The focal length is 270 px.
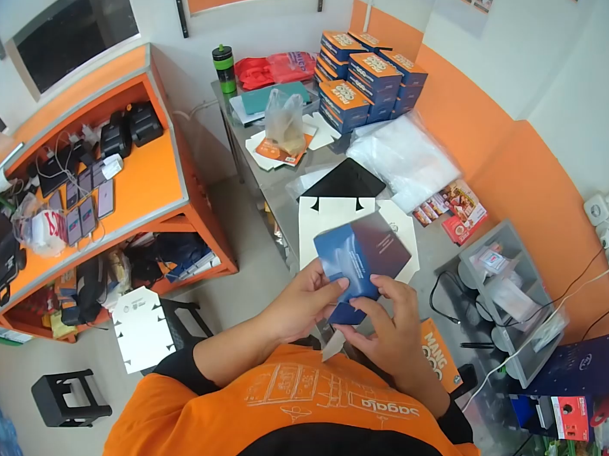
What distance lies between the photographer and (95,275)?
3.155 ft

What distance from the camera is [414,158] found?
0.831 meters

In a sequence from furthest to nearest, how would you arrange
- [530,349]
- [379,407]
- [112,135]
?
[112,135], [530,349], [379,407]

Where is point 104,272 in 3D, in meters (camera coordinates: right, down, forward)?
(-1.039, 0.223, 1.072)

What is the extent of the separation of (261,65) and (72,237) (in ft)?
3.484

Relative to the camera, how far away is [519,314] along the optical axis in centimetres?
55.5

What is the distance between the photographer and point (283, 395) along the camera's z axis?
24.3 centimetres

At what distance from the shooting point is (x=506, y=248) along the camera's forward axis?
0.696 metres

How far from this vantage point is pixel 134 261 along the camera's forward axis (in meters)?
1.316

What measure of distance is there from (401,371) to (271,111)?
29.86 inches

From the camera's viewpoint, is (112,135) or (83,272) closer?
(112,135)

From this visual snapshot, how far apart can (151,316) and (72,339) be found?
982 millimetres

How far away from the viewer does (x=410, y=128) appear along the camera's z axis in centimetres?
86.8

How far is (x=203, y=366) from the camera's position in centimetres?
31.7

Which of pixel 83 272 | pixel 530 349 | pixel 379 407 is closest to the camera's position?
pixel 379 407

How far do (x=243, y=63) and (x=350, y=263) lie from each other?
1096 millimetres

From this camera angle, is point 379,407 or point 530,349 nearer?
point 379,407

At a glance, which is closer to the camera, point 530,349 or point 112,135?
point 530,349

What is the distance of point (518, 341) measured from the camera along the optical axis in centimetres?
54.7

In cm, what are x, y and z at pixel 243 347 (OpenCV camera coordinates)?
(-8.0, 15.6, 31.5)

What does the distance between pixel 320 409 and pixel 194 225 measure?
84.0 cm

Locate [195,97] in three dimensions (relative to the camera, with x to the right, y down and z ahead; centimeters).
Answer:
(-57.2, -69.3, 118.9)

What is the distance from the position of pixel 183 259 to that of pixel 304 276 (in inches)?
44.99
